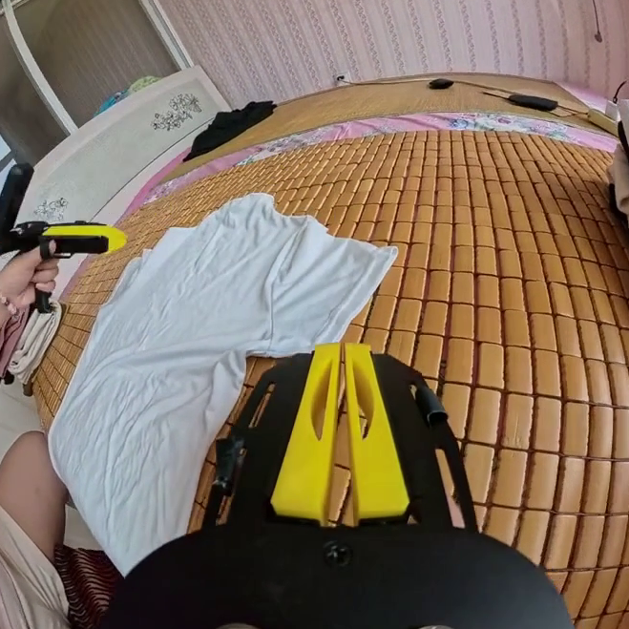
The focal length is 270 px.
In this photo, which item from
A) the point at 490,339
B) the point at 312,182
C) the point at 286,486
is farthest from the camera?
the point at 312,182

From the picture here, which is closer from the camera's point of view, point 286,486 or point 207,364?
point 286,486

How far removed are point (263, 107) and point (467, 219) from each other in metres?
1.591

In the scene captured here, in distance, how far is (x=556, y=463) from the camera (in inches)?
4.48

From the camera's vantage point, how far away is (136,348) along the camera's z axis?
368 mm

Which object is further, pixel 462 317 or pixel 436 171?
pixel 436 171

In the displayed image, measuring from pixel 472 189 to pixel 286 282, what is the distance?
0.941 feet

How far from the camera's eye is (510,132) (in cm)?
39.4

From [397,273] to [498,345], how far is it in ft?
0.408

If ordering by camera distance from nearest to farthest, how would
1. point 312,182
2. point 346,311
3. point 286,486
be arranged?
point 286,486
point 346,311
point 312,182

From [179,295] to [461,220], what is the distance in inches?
16.58

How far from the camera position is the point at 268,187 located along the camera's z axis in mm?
526

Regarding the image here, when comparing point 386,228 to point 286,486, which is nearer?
point 286,486

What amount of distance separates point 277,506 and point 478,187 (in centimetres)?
41.8

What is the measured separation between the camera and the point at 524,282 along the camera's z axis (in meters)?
0.208

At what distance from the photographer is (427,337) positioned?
8.34 inches

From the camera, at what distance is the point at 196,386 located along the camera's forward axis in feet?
0.909

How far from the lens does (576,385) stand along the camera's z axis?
135 mm

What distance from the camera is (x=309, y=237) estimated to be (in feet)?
1.144

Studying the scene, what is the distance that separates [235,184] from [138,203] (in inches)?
33.53

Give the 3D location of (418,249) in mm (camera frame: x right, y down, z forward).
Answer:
(113, -74, 278)

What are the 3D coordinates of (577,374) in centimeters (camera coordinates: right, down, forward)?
(20.4, 4.1, 13.9)

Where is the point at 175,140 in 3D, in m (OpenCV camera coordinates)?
(-0.855, -1.061, 1.332)
